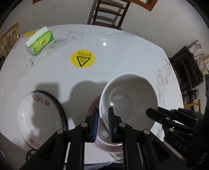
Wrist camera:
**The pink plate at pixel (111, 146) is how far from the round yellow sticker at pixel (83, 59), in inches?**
11.7

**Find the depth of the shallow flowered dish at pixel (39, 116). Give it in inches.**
6.9

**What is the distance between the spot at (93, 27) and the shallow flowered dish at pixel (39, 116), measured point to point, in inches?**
21.3

